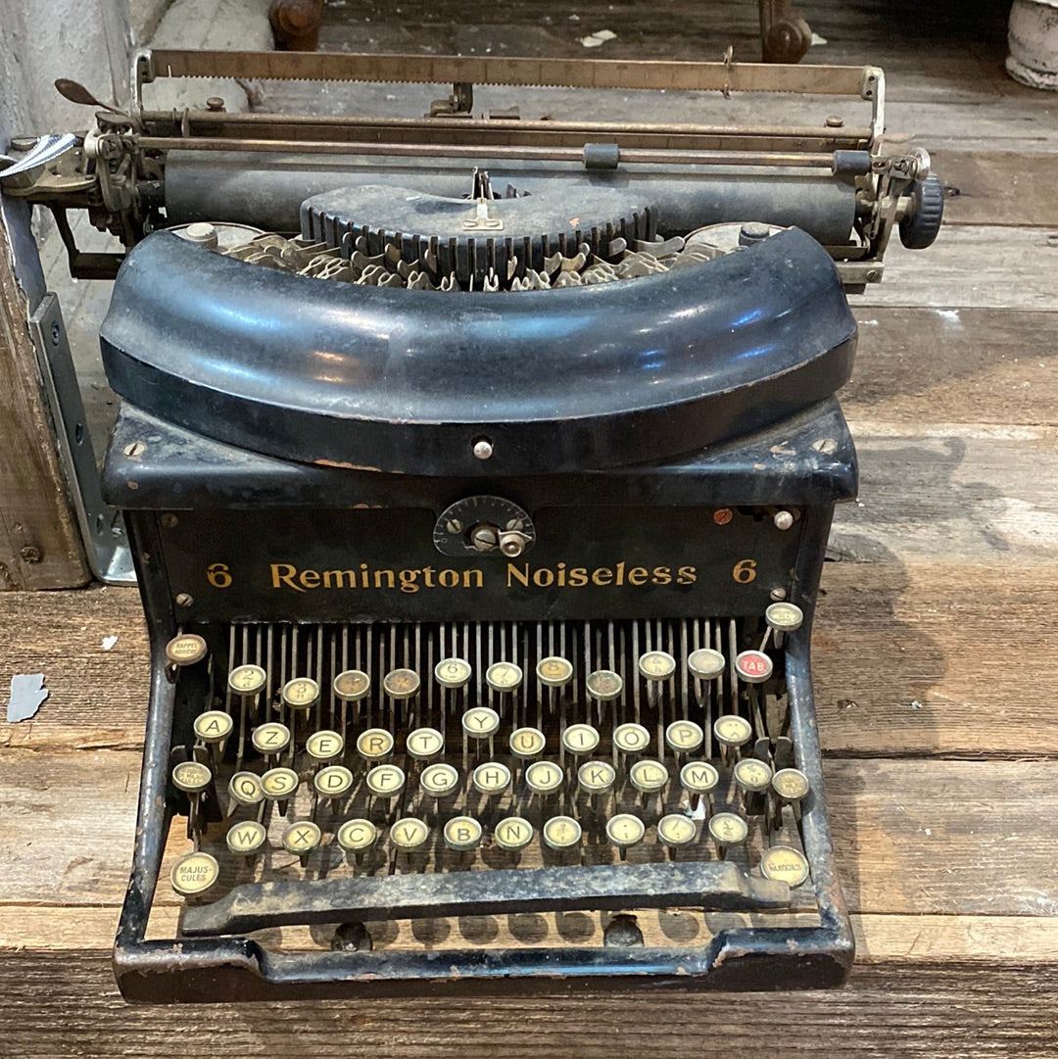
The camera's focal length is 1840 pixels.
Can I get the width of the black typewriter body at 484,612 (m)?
0.288 meters
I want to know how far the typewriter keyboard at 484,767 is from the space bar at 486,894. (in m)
0.052 meters
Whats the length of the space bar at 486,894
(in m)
0.206 meters
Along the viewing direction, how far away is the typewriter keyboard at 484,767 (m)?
0.668 meters
